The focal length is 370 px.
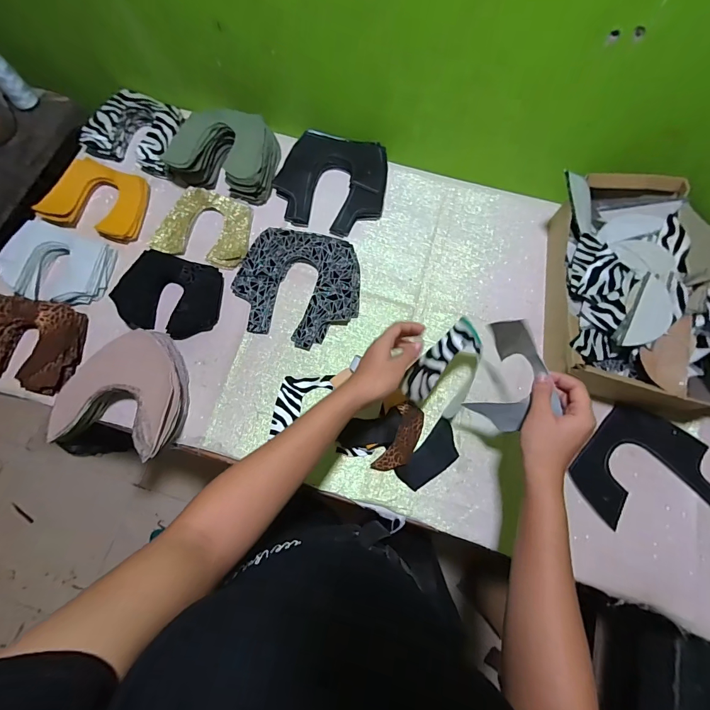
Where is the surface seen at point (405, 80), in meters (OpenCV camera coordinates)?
(0.079, -0.428, 0.585)

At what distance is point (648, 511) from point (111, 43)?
117.4 cm

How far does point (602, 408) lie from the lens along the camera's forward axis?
23.13 inches

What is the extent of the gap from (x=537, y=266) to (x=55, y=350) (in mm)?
800

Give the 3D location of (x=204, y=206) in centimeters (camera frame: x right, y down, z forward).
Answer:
(-27.1, -26.7, 67.4)

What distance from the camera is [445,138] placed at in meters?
0.666

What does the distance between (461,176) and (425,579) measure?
0.687m

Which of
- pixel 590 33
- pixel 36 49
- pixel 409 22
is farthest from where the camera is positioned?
pixel 36 49

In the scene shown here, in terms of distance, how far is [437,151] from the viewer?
700mm

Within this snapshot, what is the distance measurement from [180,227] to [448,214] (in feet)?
1.587

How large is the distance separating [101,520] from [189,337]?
1.027 m

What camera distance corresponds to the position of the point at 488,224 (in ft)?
2.243

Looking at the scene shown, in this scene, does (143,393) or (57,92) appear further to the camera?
(57,92)

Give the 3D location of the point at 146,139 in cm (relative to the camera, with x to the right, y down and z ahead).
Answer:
(-38.1, -39.4, 68.4)

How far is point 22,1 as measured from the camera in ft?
2.232

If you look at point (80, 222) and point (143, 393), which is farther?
point (80, 222)

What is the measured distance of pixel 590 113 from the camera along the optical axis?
57.0 cm

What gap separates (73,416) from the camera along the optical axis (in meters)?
0.508

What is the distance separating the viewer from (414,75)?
0.572 metres

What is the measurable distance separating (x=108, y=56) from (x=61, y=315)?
50.9 cm

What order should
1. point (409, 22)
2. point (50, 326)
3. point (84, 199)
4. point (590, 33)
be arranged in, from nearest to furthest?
1. point (590, 33)
2. point (409, 22)
3. point (50, 326)
4. point (84, 199)

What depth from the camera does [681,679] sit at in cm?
57.6

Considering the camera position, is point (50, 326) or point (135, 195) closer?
point (50, 326)
